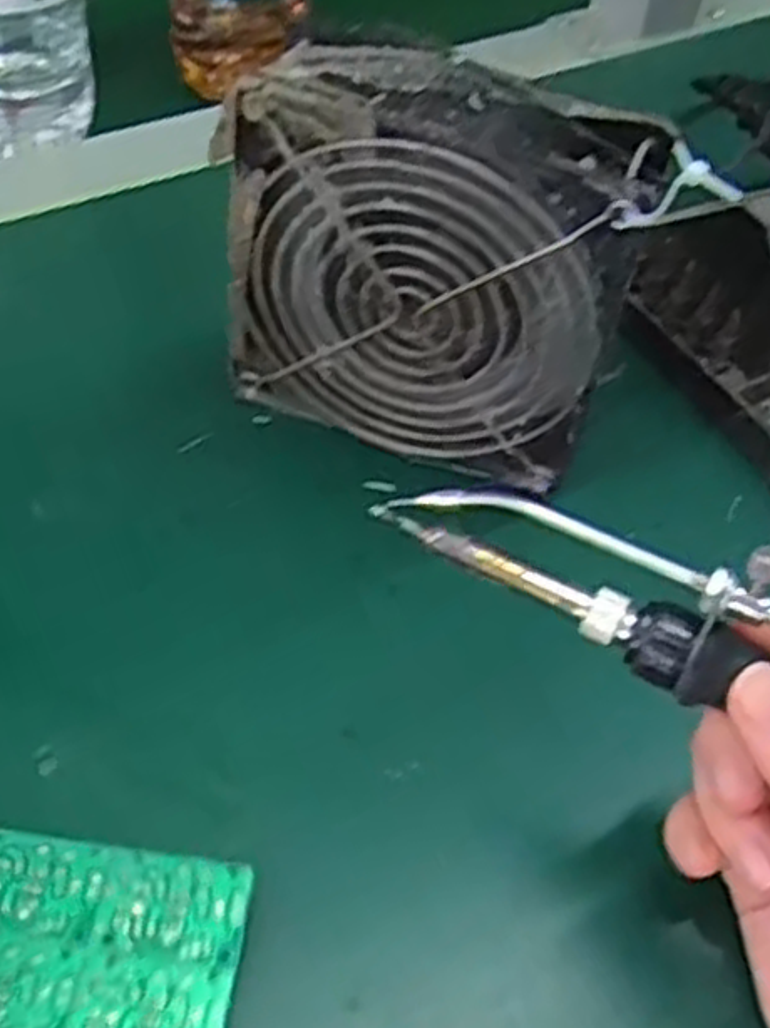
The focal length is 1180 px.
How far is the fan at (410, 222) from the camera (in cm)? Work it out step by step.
Opposite edges: (211, 146), (628, 285)
Physical span: about 13.6 cm
Span in pixels = sqrt((628 - 211)^2 + (285 - 146)^2) = 440 px
Depth = focal length * physical span / span in pixels = 1180 * 13.6 / 440 = 36.5 cm
